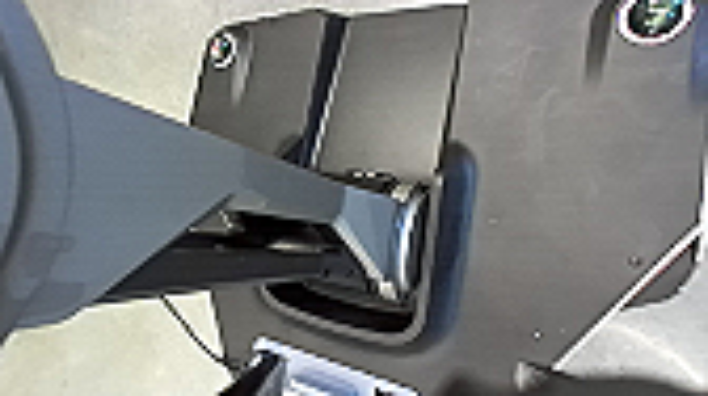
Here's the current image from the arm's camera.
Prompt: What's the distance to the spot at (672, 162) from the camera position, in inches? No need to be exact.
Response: 13 in.

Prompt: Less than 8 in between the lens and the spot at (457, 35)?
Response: No.

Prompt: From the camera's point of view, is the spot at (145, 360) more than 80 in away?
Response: No.

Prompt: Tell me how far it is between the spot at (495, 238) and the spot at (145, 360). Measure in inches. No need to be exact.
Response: 40 in.

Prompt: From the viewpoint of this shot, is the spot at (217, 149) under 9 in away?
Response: Yes.

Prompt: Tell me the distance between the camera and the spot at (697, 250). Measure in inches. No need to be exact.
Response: 13 in.

